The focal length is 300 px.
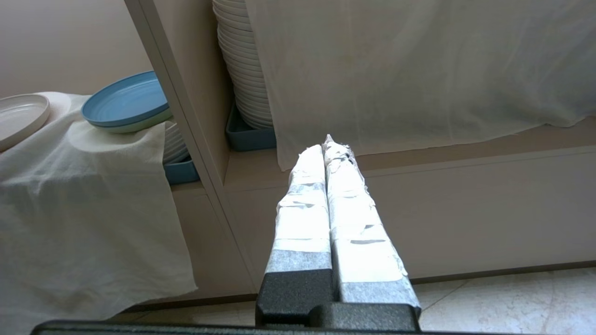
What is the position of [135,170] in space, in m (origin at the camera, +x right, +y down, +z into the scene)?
(-0.255, 0.004, 0.465)

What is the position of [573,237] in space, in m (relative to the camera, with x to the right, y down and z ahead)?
(0.561, 0.140, 0.603)

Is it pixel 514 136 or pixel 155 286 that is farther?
pixel 155 286

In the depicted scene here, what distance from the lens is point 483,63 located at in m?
0.448

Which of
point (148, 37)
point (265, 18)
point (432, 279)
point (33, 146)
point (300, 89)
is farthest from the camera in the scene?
point (432, 279)

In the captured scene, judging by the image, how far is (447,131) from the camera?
0.491 m

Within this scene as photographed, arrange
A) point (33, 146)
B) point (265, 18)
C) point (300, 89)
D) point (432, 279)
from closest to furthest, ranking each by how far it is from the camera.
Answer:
point (265, 18) → point (300, 89) → point (33, 146) → point (432, 279)

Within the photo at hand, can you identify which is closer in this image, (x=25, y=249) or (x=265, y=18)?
(x=265, y=18)

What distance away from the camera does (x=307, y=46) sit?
43.0 centimetres

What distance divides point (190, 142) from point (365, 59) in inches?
11.23

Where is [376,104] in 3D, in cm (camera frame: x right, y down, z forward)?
(12.8, -10.4, 48.7)

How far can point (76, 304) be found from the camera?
540mm

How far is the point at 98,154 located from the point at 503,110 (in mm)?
651

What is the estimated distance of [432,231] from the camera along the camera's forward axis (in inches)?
22.13

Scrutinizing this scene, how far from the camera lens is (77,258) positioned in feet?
1.652

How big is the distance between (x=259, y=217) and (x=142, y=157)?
0.211 m

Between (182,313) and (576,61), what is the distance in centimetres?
91.2

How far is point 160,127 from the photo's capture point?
477 mm

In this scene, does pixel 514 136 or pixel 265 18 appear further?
pixel 514 136

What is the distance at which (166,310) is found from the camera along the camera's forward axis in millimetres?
722

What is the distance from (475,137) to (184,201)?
49.1 centimetres

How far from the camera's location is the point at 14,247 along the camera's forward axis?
0.497m

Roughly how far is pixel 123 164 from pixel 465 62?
54.5 cm
